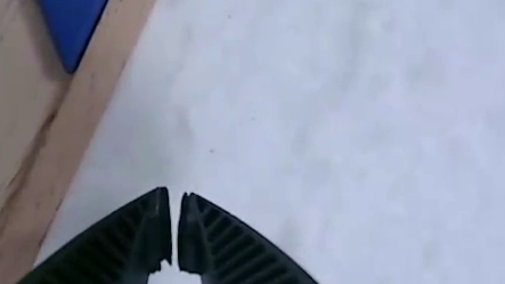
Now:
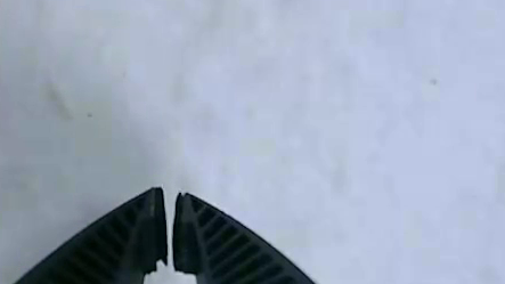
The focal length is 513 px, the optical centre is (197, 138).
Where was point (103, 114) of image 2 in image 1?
[226, 151]
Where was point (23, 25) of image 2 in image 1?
[170, 55]
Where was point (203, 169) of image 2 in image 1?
[310, 219]
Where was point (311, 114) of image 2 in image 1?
[422, 184]
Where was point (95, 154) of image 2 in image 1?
[212, 188]
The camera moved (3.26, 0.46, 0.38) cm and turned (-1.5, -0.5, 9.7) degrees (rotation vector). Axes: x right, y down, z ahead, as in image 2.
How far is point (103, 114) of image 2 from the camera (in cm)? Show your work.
In image 1: (226, 151)
Lens distortion: small
Corrected for the turn = (226, 151) rotated by (1.5, 0.5, -9.7) degrees = (231, 132)
Disparity in x = 231 - 103 = 128 px
Pixels from centre = 231 - 197 = 34 px
Depth = (focal length × move right - pixels from centre × move ahead) / disparity = (513 × 3.26 - 34 × 0.38) / 128 = (1672.38 - 12.92) / 128 = 1659.46 / 128 = 13.0 cm
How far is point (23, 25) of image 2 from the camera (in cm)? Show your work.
In image 1: (170, 55)
Lens distortion: small
Corrected for the turn = (170, 55) rotated by (1.5, 0.5, -9.7) degrees = (160, 47)
Disparity in x = 160 - 23 = 137 px
Pixels from centre = 160 - 197 = -37 px
Depth = (focal length × move right - pixels from centre × move ahead) / disparity = (513 × 3.26 - (-37) × 0.38) / 137 = (1672.38 - (-14.06)) / 137 = 1686.44 / 137 = 12.3 cm
